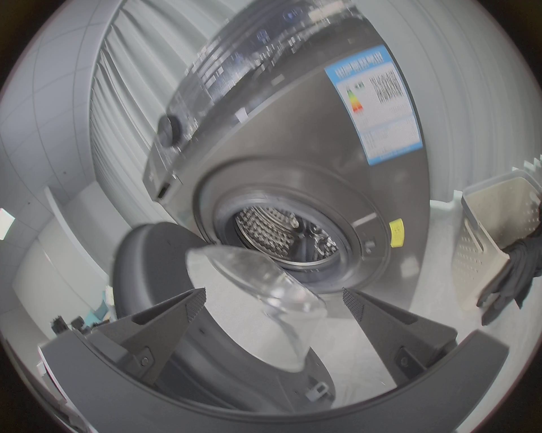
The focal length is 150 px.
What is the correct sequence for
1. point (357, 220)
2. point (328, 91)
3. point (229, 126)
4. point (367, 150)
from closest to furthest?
point (328, 91), point (367, 150), point (229, 126), point (357, 220)

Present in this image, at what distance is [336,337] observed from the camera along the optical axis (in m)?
0.444

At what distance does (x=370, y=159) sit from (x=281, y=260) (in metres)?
0.413

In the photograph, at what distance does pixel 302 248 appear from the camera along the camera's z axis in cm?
59.2

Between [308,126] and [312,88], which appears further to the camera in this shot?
[308,126]

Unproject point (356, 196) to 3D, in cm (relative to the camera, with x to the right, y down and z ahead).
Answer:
(10.9, -2.5, 17.1)

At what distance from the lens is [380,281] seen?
0.254 metres

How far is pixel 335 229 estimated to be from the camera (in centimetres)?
22.0

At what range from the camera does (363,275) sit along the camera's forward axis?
0.867ft

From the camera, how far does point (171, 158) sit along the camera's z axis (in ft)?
0.751

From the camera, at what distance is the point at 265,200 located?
9.28 inches

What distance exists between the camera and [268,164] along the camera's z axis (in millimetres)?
189

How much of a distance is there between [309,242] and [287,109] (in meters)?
0.550

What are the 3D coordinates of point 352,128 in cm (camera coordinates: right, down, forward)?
(8.1, -8.9, 12.3)

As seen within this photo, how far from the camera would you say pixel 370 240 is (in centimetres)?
20.6

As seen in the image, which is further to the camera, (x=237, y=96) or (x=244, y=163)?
(x=244, y=163)

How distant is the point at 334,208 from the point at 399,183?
92 mm

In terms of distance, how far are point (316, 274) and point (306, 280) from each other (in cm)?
3.5

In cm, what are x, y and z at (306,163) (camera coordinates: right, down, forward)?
(4.2, -6.3, 16.8)

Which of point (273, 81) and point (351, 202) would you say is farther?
point (351, 202)

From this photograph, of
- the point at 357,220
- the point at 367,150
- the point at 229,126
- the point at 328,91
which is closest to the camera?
the point at 328,91

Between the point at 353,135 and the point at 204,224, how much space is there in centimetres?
36.8

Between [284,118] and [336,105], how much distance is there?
5.5 cm
